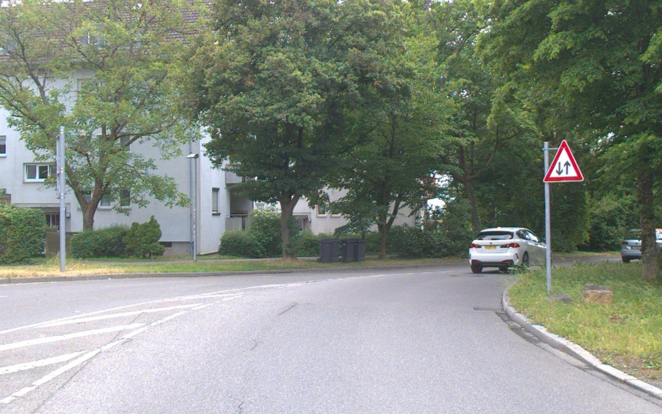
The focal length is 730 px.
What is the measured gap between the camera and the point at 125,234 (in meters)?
33.1

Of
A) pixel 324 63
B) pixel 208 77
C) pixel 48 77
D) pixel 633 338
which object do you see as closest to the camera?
pixel 633 338

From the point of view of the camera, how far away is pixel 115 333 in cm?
893

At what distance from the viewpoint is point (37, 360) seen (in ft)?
23.6

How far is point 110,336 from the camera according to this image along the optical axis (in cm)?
873

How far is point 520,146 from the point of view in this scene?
121 ft

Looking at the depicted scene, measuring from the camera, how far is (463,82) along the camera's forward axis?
35557mm

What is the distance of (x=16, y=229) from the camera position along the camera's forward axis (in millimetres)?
26064

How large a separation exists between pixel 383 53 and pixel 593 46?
36.6 ft

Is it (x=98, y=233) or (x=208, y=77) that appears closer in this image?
(x=208, y=77)

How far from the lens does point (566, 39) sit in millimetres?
13989

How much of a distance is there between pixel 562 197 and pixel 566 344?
36622 mm

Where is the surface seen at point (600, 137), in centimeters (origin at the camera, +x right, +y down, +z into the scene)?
(533, -131, 1460)

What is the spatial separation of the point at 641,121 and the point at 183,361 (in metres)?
11.7

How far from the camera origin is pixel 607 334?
8.91 m

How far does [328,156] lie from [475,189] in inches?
506

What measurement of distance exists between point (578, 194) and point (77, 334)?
1443 inches

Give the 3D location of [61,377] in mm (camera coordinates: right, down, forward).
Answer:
(-2408, 1451, 6453)

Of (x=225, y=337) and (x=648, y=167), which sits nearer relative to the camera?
(x=225, y=337)

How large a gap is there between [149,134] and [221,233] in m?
10.2

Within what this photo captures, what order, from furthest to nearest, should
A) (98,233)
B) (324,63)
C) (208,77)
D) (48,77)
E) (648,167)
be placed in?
(48,77)
(98,233)
(324,63)
(208,77)
(648,167)

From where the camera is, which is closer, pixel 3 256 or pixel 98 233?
pixel 3 256

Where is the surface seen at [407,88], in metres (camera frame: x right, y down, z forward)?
(2.68, -3.97, 25.82)
